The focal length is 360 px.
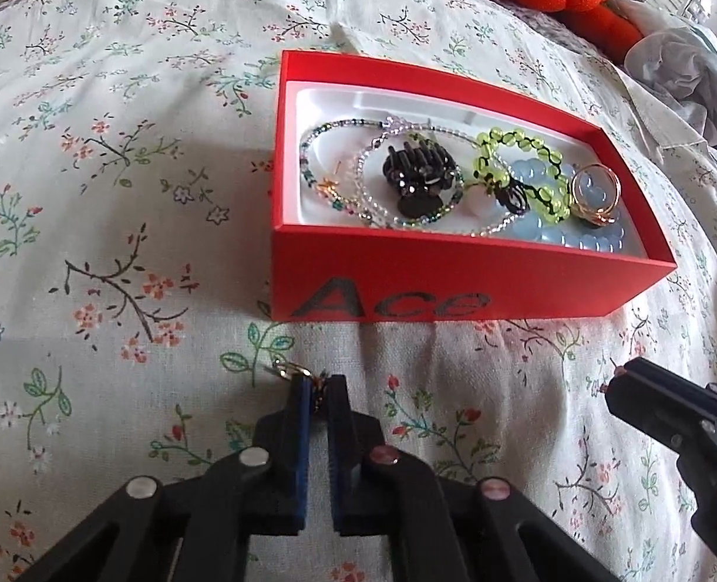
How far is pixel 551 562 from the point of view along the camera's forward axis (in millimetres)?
51

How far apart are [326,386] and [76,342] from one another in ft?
0.297

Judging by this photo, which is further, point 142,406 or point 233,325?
point 233,325

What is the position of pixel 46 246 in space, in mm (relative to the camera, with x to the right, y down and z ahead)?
(-128, -19, 108)

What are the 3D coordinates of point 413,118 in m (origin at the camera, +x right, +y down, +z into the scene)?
(0.025, -0.075, 0.145)

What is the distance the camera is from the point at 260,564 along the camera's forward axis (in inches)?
3.46

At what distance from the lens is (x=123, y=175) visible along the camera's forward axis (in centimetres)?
13.3

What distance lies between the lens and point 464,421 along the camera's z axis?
0.127 meters

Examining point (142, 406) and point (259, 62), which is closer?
point (142, 406)

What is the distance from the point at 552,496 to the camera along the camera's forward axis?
0.115 metres

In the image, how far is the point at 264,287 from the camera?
13.3 cm

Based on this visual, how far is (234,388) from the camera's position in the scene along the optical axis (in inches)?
4.44

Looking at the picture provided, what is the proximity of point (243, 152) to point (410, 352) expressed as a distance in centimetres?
11.9

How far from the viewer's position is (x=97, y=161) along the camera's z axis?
0.136 metres

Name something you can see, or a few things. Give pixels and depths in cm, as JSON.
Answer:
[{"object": "red box", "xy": [450, 291], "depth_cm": 11.8}, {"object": "bedspread", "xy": [39, 232], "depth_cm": 11.1}]

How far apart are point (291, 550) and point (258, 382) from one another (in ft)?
0.194

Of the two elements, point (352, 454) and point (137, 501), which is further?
point (352, 454)

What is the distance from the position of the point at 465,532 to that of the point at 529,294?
0.091 m
